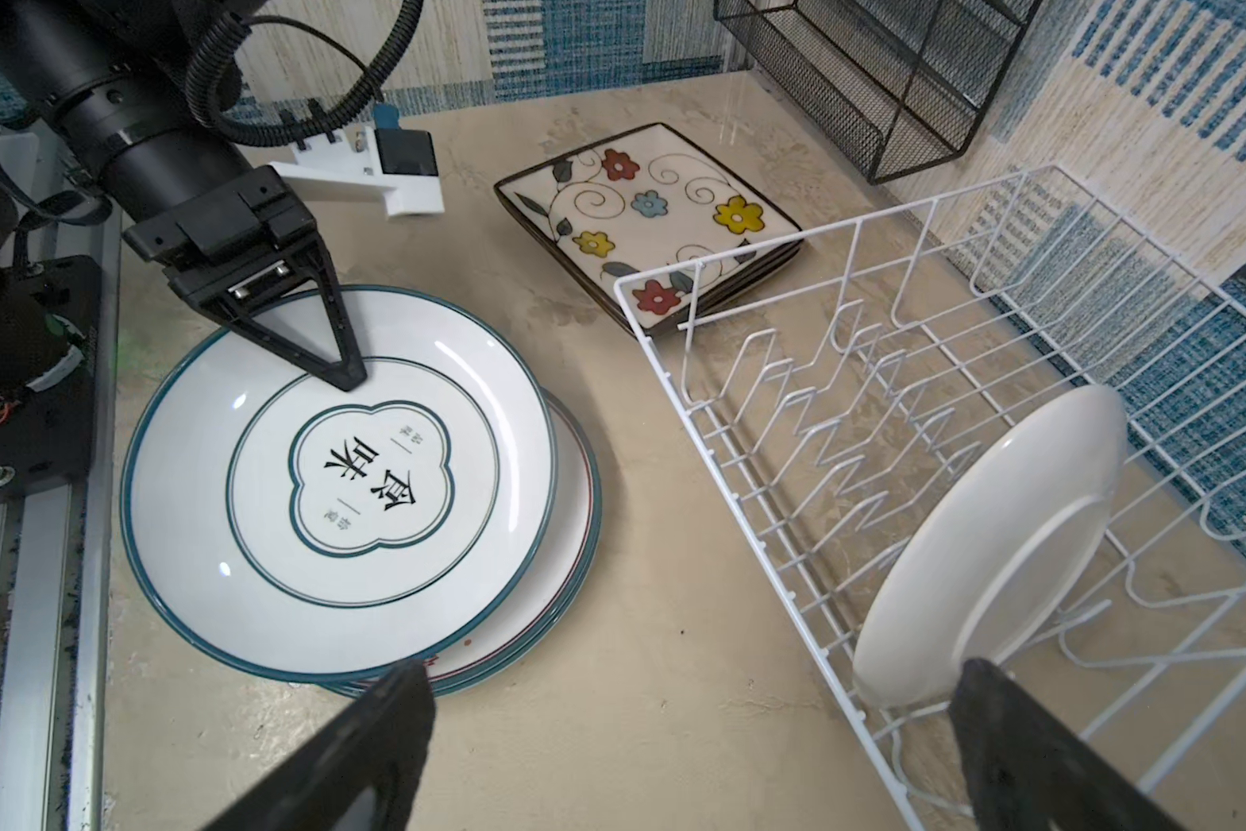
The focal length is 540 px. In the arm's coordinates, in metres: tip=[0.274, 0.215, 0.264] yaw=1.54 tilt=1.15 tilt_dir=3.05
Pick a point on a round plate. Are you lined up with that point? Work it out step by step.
Round plate: at (333, 523)
Where the gripper would land if it went straight down: (622, 806)
Gap right in the image ≈ -0.178 m
Gap up in the image ≈ 0.116 m
Image right, in the arm's axes = (cos(yaw), sin(yaw)) = (cos(1.54), sin(1.54)) = (0.031, 1.000)
Image up, in the arm's axes = (-sin(yaw), cos(yaw)) = (-1.000, 0.031)
Move = gap right * image right + gap up * image up = -0.178 * (0.031, 1.000) + 0.116 * (-1.000, 0.031) = (-0.122, -0.174) m
Target = tip + move = (0.274, 0.215) + (-0.122, -0.174) = (0.152, 0.041) m
Length of the move = sqrt((-0.122)^2 + (-0.174)^2) = 0.213 m
Lined up (within 0.02 m)? 0.213 >= 0.02, so no
